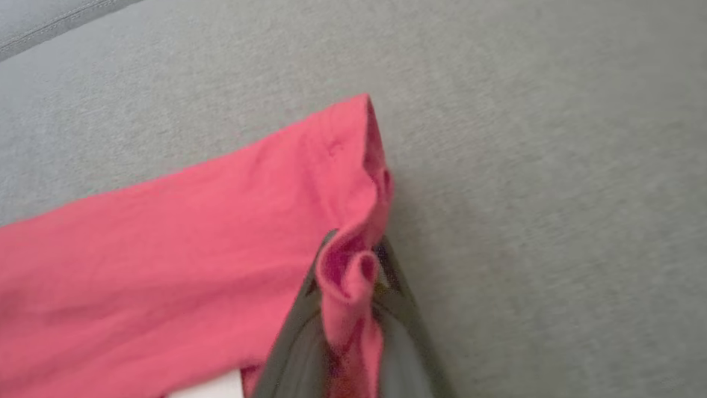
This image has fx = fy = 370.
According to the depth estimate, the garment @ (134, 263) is 137 mm from the camera.
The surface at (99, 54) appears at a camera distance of 271 mm.
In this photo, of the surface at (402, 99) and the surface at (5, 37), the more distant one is the surface at (5, 37).
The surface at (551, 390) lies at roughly 114 mm from the camera.
